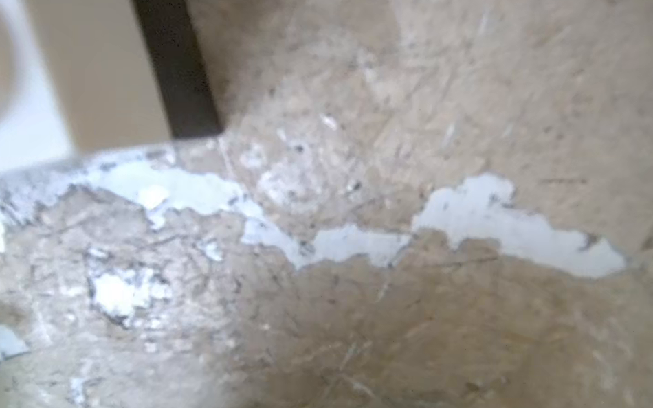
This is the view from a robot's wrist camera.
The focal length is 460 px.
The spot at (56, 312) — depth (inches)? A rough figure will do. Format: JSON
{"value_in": 4}
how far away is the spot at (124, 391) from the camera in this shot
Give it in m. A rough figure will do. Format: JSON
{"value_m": 0.09}
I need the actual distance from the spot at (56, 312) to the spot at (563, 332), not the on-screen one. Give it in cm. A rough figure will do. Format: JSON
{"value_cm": 9}
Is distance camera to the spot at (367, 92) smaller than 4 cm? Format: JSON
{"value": false}
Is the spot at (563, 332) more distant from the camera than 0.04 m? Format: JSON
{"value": true}
